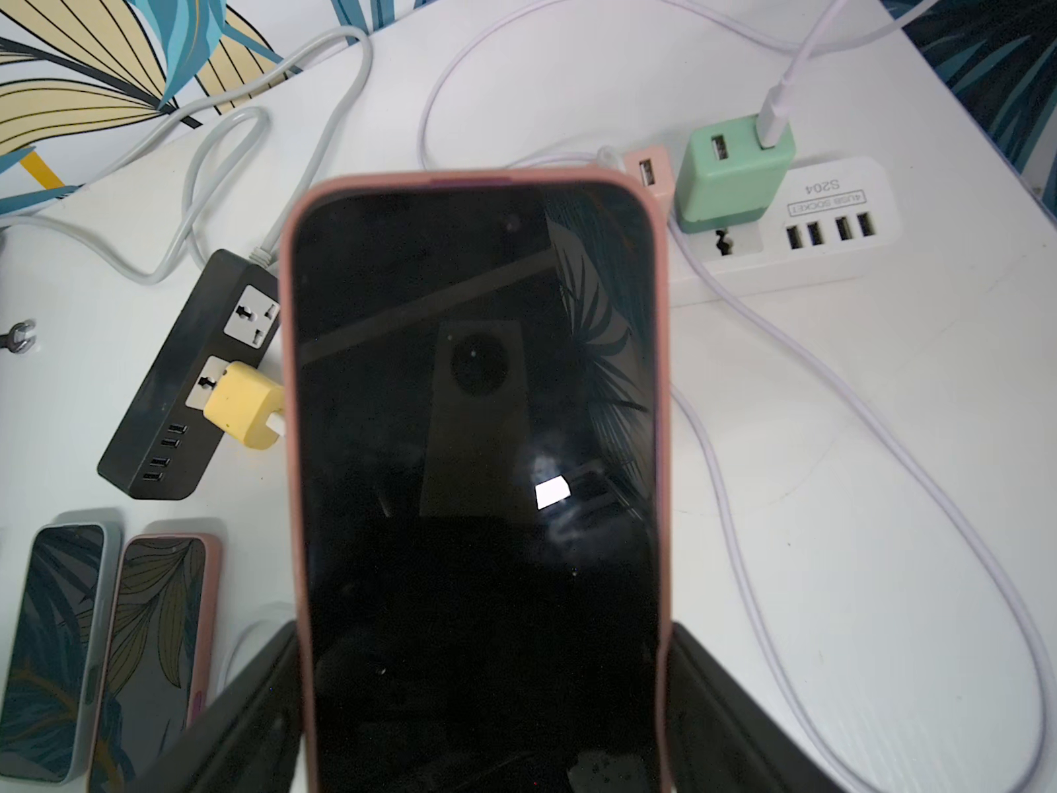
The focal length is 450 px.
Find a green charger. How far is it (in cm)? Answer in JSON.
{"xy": [731, 174], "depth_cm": 19.6}
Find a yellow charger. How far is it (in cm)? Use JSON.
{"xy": [247, 400], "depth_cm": 28.8}
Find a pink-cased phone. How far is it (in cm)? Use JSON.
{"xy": [440, 180], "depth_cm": 8.1}
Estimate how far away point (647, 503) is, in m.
0.084
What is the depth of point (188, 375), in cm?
27.8
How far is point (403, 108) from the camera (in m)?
0.351
